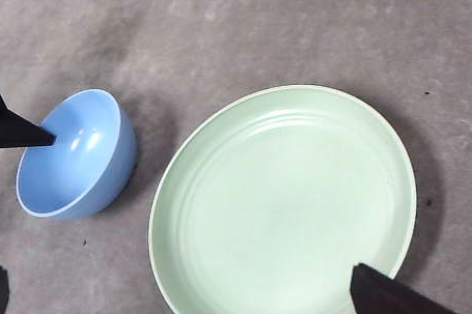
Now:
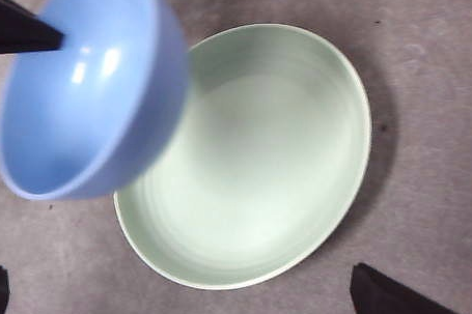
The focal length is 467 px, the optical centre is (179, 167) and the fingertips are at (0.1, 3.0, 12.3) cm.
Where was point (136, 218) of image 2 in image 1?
[169, 265]
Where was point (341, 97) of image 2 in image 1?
[385, 164]
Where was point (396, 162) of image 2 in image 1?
[441, 239]
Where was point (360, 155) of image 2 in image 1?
[403, 229]
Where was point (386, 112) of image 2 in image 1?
[432, 186]
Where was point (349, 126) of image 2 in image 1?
[392, 194]
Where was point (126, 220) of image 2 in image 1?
[158, 265]
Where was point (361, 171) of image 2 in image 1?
[404, 246]
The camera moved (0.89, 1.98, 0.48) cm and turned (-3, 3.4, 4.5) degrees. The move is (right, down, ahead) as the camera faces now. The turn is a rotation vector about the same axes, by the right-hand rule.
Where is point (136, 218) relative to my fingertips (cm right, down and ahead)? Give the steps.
Match in image 1: (169, 265)
Lens distortion: small
With the camera's turn undone = (169, 265) rotated by (3, -3.4, -4.5) degrees = (148, 242)
Parallax in y = 242 - 218 = 24 px
Pixels from centre = 242 - 167 = 75 px
Depth = (focal length * move down - pixels from centre * move ahead) / parallax = (467 * 1.98 - 75 * 0.48) / 24 = (924.66 - 36) / 24 = 888.66 / 24 = 37.0 cm
Right of the camera = (x - centre x) * depth / focal length = (136 - 179) * 37.0 / 467 = -3.4 cm
Down from the camera = (y - centre y) * depth / focal length = (218 - 167) * 37.0 / 467 = 4.0 cm
From the fingertips = (right, down, depth) - fingertips = (-3.4, 4.0, 37.0) - (0.1, 3.0, 12.3) = (-3.5, 1.0, 24.7) cm
Between the fingers? no
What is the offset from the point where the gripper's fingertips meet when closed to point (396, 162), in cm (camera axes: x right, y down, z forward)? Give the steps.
Match in image 1: (441, 239)
Lens distortion: small
With the camera's turn undone = (441, 239) rotated by (3, -3.4, -4.5) degrees = (408, 193)
Parallax in y = 193 - 162 = 31 px
Pixels from centre = 193 - 167 = 26 px
Depth = (focal length * move down - pixels from centre * move ahead) / parallax = (467 * 1.98 - 26 * 0.48) / 31 = (924.66 - 12.48) / 31 = 912.18 / 31 = 29.4 cm
Right of the camera = (x - centre x) * depth / focal length = (396 - 179) * 29.4 / 467 = 13.7 cm
Down from the camera = (y - centre y) * depth / focal length = (162 - 167) * 29.4 / 467 = -0.3 cm
From the fingertips = (right, down, depth) - fingertips = (13.7, -0.3, 29.4) - (0.1, 3.0, 12.3) = (13.6, -3.3, 17.1) cm
Between the fingers? no
